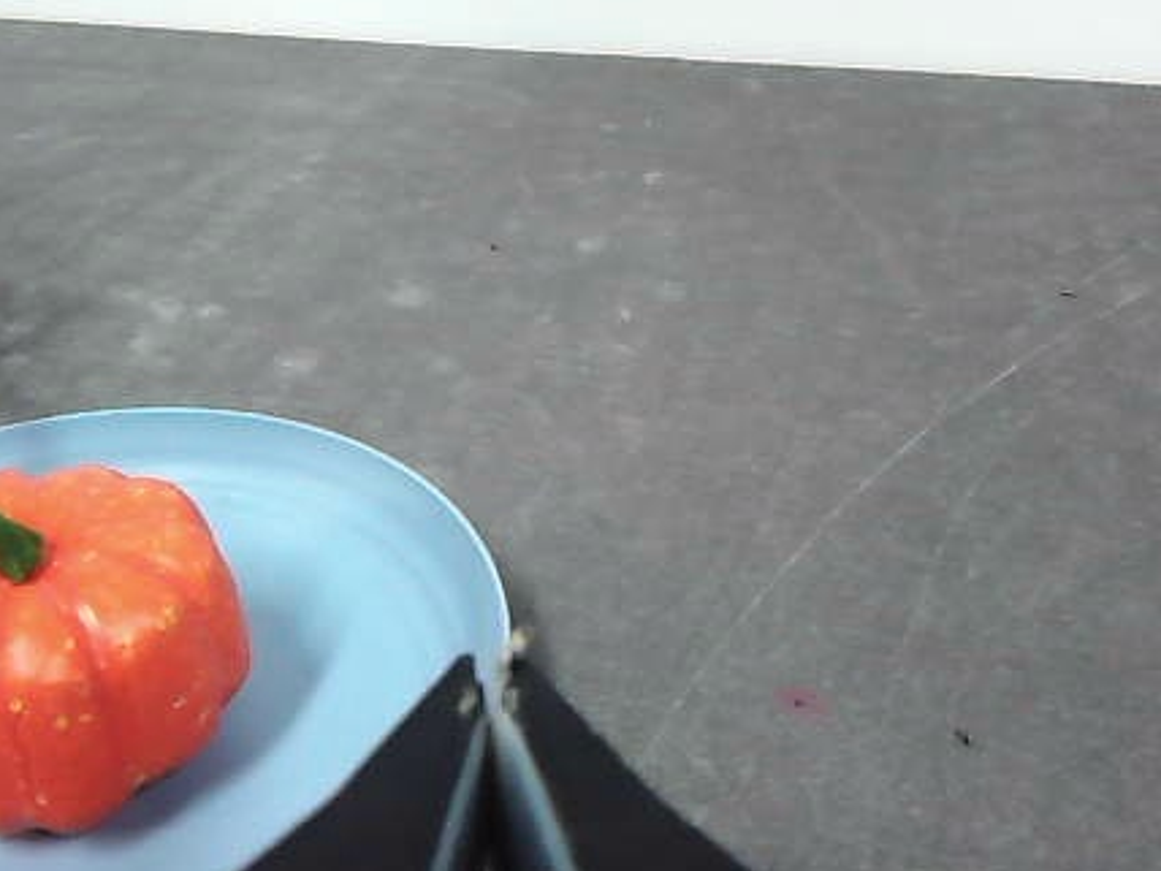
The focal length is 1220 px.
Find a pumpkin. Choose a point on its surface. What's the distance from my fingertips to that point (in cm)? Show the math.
Where the fingertips would meet: pixel (489, 685), depth ≈ 13.4 cm
Pumpkin: pixel (50, 655), depth ≈ 23.4 cm
Ahead = object depth − fingertip depth = 23.4 − 13.4 = 10.0 cm
Right of the fingertips ≈ -8.4 cm
Down from the fingertips ≈ 1.3 cm
Straight-line distance = √(ahead² + right² + down²) = √(10.0² + (-8.4)² + 1.3²) = 13.1 cm
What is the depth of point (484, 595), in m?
0.294
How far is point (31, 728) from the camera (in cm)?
23.3
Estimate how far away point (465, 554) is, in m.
0.307
